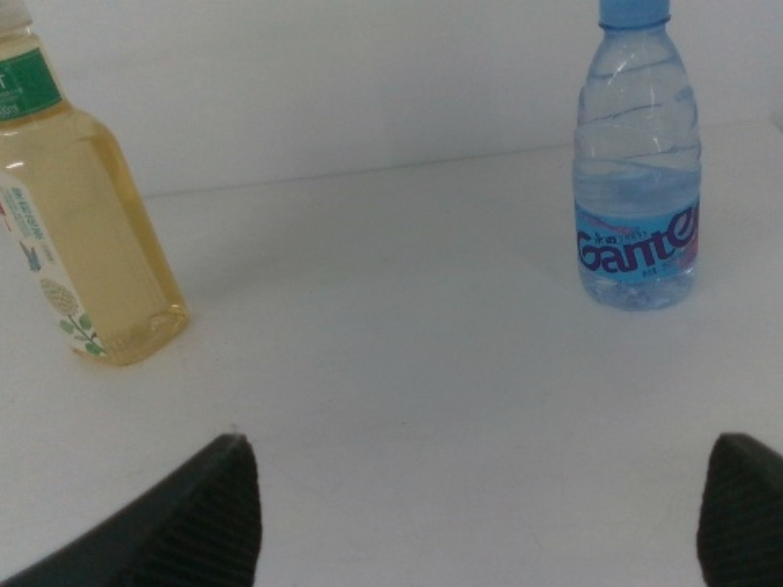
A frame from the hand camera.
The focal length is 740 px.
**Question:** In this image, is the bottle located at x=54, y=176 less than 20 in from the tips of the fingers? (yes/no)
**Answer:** Yes.

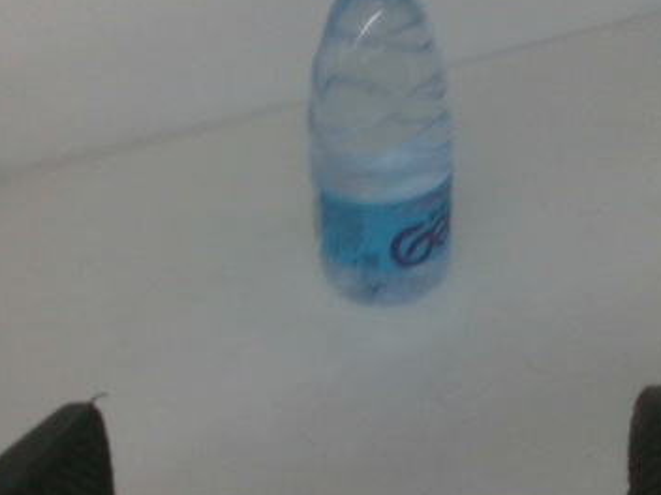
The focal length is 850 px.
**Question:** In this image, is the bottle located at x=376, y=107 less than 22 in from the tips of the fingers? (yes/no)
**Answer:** Yes.

